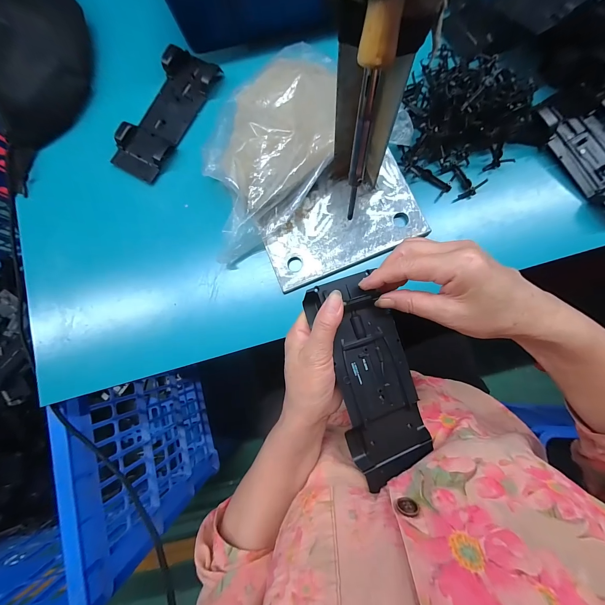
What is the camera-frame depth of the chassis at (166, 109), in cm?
39.1
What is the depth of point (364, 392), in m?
0.243
